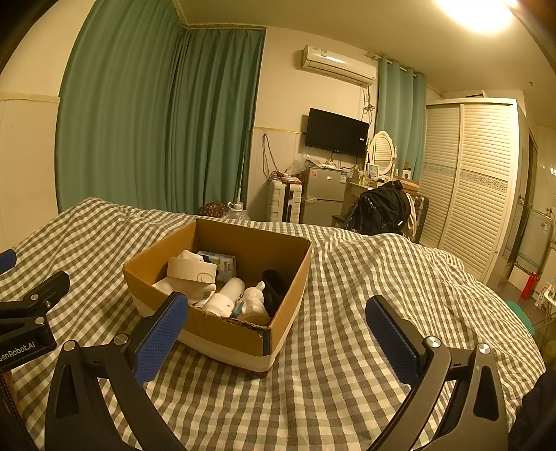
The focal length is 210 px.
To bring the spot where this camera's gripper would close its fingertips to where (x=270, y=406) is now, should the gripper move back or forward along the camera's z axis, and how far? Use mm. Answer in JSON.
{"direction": "forward", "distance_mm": 28}

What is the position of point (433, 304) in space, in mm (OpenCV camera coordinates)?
(278, 127, 292)

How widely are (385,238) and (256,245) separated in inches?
10.57

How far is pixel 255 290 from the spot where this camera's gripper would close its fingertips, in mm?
175

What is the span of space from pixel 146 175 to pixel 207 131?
0.832 m

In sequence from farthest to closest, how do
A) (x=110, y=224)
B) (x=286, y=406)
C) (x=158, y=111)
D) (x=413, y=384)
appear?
(x=158, y=111) → (x=110, y=224) → (x=286, y=406) → (x=413, y=384)

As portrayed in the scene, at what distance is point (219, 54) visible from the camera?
1.644 meters

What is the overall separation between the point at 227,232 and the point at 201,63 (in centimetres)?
234.1

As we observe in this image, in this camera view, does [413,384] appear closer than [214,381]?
Yes

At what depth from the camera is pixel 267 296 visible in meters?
0.300

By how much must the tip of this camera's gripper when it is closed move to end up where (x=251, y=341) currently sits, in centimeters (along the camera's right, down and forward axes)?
(-2.5, 6.3, 4.9)

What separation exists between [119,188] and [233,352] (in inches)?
54.64

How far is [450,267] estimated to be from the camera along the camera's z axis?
0.462 m

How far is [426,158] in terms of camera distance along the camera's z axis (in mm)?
2209

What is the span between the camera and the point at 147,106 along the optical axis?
124.9 centimetres

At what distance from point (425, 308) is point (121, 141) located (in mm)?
1610

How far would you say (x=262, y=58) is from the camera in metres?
1.732

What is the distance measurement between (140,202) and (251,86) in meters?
1.579

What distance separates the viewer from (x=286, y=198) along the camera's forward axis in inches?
72.79

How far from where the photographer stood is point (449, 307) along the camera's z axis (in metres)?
0.281

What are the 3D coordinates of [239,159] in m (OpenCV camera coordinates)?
(-0.405, -0.778, 2.153)

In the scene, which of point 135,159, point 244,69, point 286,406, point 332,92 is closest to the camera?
point 286,406

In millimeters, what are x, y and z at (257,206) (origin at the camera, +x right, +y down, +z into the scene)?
(-211, -275, 2264)

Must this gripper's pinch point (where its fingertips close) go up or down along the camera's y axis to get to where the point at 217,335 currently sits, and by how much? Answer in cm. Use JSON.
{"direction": "down", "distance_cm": 6.7}

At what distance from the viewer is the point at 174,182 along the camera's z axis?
6.641 ft

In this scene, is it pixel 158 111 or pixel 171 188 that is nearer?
pixel 158 111

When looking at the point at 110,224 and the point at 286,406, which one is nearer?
the point at 286,406
